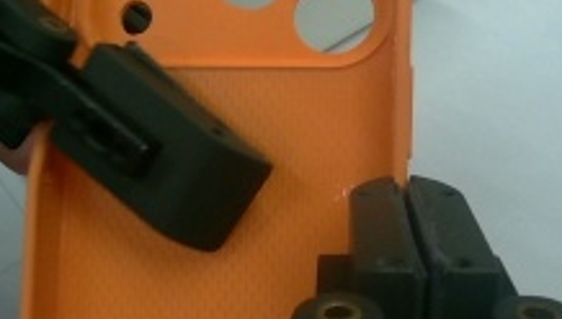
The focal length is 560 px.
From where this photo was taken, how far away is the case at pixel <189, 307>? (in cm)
The case at pixel <189, 307> sits about 10.6 centimeters away.

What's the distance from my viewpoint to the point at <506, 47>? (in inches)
The camera is 14.1 inches from the point at <506, 47>.

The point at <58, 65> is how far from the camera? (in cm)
About 10.4 centimeters from the camera.

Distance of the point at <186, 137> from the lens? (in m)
Approximately 0.103 meters.

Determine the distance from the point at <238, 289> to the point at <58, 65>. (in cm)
5.1 centimeters or so.

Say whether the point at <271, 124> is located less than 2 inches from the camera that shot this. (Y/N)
N

